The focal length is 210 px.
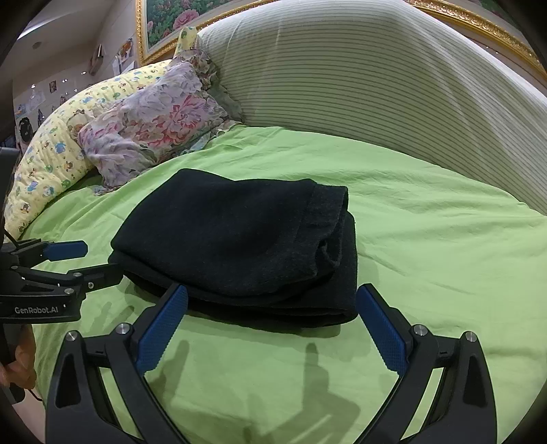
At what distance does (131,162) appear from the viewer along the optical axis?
37.0 cm

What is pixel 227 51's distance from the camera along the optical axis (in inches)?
14.83

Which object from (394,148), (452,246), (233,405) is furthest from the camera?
(394,148)

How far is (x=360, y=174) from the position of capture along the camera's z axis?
288 millimetres

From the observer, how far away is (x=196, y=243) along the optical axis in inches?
6.37

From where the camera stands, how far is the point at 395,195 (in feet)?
0.854

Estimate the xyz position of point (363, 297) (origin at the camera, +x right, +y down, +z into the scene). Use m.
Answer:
(0.050, 0.039, 0.105)

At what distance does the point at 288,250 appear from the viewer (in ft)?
0.459

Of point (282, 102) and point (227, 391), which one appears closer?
point (227, 391)

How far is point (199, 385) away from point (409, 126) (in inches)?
18.18

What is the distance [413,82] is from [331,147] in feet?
0.676

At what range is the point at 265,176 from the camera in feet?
1.069

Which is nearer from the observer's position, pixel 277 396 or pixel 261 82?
pixel 277 396

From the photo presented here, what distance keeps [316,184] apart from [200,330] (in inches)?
6.34

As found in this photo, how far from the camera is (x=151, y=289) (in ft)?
0.591

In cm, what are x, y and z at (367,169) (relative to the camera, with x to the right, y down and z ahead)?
(14.6, -9.1, 29.4)

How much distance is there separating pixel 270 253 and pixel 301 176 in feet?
0.635

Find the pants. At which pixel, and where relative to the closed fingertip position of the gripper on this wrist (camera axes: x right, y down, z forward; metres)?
[239,246], offset (-0.025, -0.023, 0.026)
